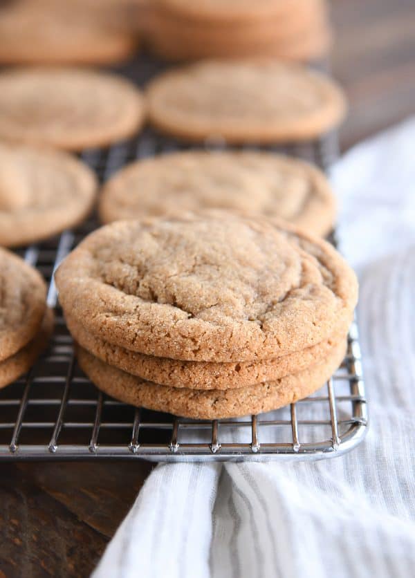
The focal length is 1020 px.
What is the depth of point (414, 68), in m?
0.490
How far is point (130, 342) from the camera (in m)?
0.264
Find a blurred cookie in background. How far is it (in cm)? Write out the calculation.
Pixel: (221, 188)
Opposite edges: (105, 184), (331, 192)
Size in pixels = sqrt((331 - 105)^2 + (192 - 184)^2) = 226 px
Actual size: about 8.2 cm
Depth = focal length * actual size / size in pixels = 1020 * 8.2 / 226 = 37.0 cm
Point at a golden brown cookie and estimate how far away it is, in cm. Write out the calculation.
Pixel: (207, 287)
Opposite edges: (55, 279), (356, 294)
Size in pixels = sqrt((356 - 55)^2 + (294 - 279)^2) = 301 px
Actual size: about 8.3 cm
Depth = focal length * actual size / size in pixels = 1020 * 8.3 / 301 = 28.1 cm
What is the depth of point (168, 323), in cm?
26.5
